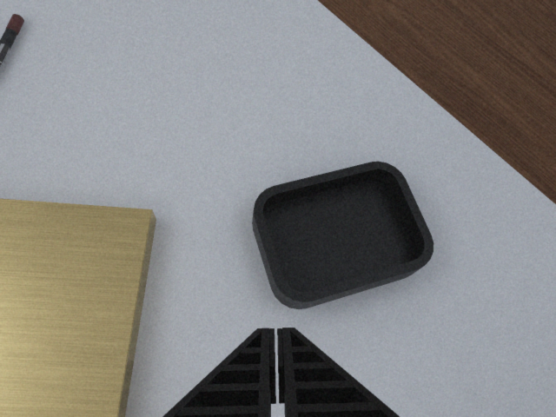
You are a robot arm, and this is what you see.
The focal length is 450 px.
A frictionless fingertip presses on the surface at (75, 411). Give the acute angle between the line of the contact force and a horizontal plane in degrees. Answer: 90 degrees
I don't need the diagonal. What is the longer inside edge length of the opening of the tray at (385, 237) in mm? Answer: 80 millimeters
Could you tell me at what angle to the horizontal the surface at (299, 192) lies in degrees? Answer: 89 degrees
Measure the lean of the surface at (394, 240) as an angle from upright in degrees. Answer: 90 degrees
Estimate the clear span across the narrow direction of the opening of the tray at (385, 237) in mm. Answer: 56 millimeters
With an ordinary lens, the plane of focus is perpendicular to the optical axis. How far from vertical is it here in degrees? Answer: 66 degrees
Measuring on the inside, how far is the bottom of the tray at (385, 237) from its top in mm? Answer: 15 millimeters
